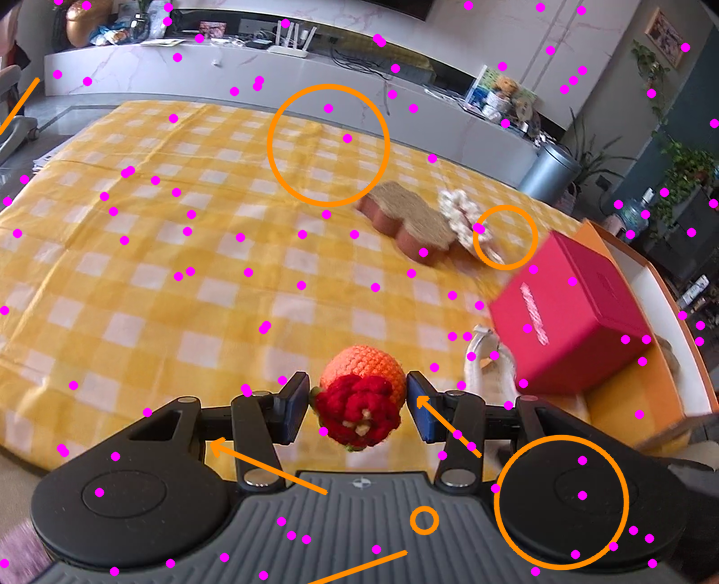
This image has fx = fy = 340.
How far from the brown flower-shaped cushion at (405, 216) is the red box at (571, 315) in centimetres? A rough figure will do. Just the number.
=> 20
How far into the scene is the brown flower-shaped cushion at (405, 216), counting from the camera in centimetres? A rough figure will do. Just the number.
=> 36
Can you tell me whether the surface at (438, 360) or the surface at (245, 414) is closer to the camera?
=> surface at (245, 414)
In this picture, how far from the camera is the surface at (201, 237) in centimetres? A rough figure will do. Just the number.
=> 28
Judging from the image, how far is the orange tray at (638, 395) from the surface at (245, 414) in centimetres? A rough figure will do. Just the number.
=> 36
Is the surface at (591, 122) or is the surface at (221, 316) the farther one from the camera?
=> surface at (591, 122)
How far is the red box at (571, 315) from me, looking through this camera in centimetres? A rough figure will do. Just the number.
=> 23
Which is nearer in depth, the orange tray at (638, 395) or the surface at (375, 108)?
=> orange tray at (638, 395)
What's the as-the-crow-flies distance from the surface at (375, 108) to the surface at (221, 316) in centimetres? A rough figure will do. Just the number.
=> 157
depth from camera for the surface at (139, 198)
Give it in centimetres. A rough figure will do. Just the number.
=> 29
